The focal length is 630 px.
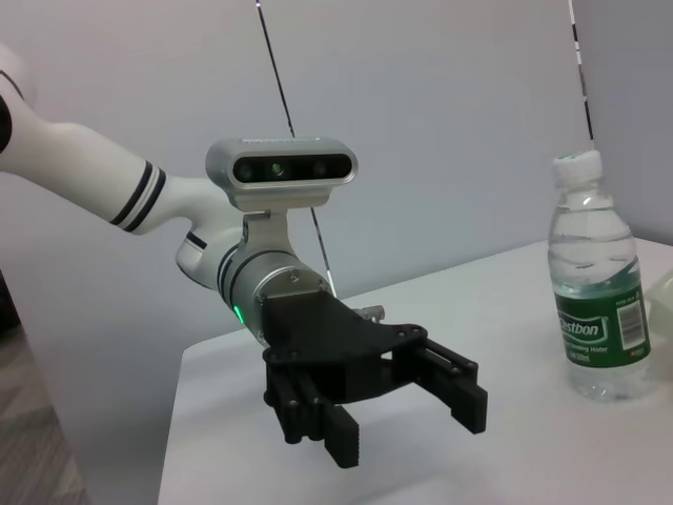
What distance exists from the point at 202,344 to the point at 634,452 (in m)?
0.567

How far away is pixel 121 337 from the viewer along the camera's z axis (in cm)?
84.8

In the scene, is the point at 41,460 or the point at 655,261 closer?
the point at 655,261

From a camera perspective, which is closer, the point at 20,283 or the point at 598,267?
the point at 598,267

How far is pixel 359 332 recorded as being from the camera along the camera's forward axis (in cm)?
35.2

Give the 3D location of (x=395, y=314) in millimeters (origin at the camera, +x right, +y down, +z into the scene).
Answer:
(63, 73, 771)

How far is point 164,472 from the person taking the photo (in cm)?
52.7

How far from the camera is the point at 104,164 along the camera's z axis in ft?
1.635

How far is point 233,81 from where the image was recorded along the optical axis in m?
0.805

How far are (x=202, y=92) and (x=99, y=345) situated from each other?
357 mm

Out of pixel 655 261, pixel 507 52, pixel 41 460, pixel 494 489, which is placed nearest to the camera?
pixel 494 489

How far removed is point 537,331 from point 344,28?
449mm

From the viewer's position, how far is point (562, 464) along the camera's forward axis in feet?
1.350

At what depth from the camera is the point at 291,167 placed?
394mm

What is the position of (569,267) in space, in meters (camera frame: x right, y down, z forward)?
(0.159, 0.010, 0.450)

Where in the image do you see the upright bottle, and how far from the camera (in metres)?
(598, 289), 0.442 metres

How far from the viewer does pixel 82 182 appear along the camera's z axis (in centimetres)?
49.2

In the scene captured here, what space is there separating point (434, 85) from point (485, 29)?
0.096m
